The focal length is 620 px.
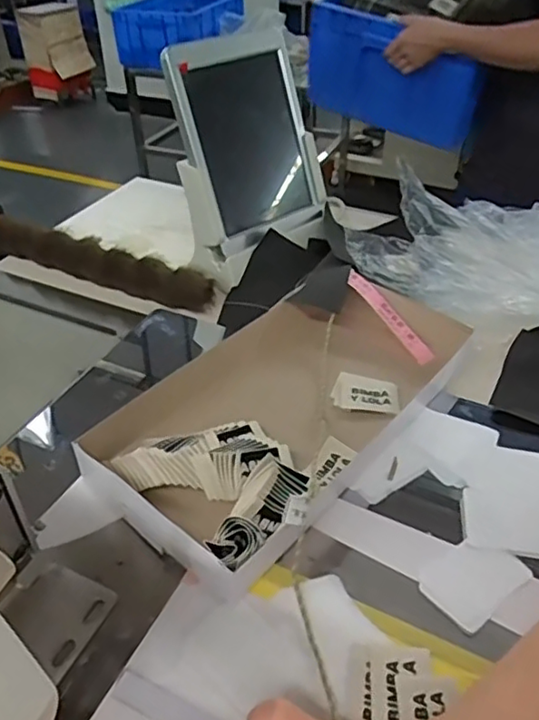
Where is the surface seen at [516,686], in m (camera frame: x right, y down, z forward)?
(0.119, 0.157, 0.302)

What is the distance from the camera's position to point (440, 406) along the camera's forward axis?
51.5 centimetres

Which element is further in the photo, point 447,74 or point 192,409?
point 447,74

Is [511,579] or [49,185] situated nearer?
[511,579]

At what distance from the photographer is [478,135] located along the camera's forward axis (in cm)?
117.2

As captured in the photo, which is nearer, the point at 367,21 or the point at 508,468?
the point at 508,468

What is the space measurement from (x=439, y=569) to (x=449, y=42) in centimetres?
97.8

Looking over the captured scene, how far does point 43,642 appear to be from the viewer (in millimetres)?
331

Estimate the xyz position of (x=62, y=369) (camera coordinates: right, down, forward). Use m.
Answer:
(-0.188, 0.008, 0.562)

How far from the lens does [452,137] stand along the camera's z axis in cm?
119.9

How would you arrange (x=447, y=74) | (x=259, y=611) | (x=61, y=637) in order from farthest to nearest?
(x=447, y=74)
(x=259, y=611)
(x=61, y=637)

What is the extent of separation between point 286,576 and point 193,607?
60mm

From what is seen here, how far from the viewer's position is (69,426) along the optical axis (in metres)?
0.50

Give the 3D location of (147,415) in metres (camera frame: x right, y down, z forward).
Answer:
(-0.092, 0.042, 0.470)

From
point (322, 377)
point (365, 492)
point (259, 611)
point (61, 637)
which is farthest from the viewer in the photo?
point (322, 377)

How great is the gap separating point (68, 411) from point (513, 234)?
44.6cm

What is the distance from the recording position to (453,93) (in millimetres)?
1072

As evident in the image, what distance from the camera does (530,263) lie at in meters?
0.60

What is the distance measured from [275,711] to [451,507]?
202 mm

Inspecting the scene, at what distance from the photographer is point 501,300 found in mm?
569

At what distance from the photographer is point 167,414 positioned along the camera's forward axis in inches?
18.77

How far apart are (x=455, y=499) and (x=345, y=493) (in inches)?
3.05

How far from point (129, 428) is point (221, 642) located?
0.553ft
